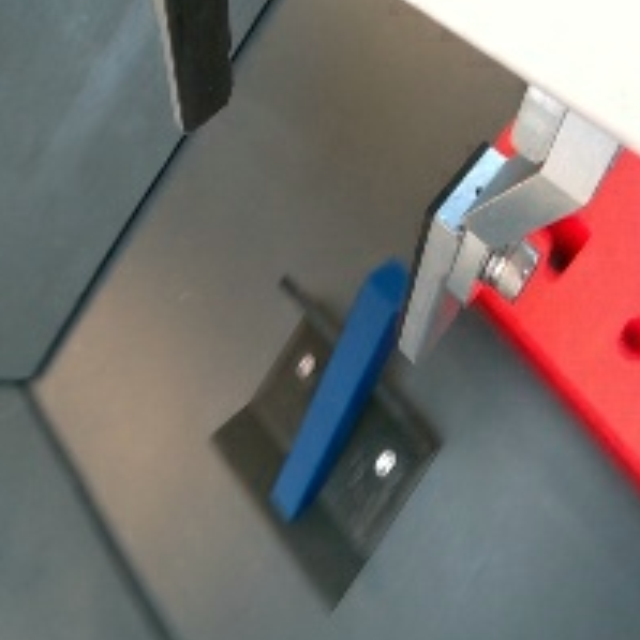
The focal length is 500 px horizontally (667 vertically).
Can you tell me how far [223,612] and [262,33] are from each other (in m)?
0.355

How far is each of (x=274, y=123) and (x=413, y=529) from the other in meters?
0.257

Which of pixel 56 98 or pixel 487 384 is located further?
pixel 56 98

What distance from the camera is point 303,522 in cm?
34.5

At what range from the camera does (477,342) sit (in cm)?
35.3

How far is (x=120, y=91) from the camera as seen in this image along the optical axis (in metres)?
0.402

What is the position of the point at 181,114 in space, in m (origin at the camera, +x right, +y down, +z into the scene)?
(-0.044, -0.049, 0.155)

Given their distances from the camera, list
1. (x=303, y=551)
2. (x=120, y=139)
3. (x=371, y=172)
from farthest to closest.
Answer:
(x=120, y=139) → (x=371, y=172) → (x=303, y=551)

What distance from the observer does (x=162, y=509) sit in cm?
39.9

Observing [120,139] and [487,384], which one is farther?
[120,139]

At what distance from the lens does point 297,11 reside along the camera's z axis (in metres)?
0.418

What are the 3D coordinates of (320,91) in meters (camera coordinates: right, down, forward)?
(0.000, -0.139, 0.404)

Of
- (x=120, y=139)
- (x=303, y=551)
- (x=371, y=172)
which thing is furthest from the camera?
(x=120, y=139)

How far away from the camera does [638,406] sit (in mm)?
281

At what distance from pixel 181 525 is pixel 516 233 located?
35.8 cm

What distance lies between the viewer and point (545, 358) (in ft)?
0.971

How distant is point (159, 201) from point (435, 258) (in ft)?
1.225

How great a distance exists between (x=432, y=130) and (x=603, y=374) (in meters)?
0.172

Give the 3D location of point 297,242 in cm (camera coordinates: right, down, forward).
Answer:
(-1.8, -4.6, 39.5)

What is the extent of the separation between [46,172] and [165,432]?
0.193m

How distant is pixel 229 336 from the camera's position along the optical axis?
40.1 cm

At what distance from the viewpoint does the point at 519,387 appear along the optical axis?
343 mm

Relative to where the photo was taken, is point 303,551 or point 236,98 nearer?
point 303,551
